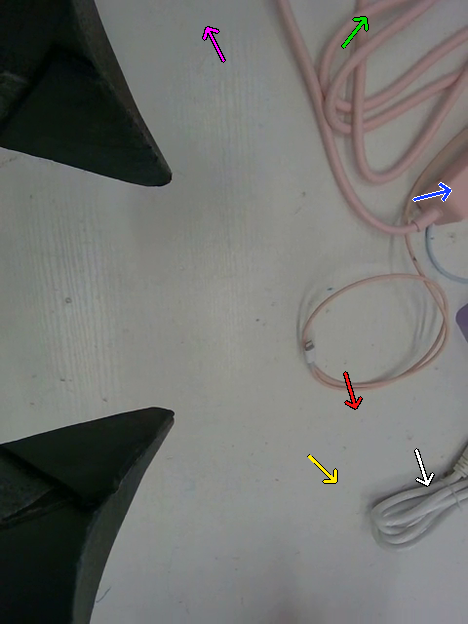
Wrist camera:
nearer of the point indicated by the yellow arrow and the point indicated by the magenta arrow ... the point indicated by the magenta arrow
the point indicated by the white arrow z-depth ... 390 millimetres
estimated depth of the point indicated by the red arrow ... 345 millimetres
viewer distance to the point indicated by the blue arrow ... 255 millimetres
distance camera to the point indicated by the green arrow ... 239 millimetres
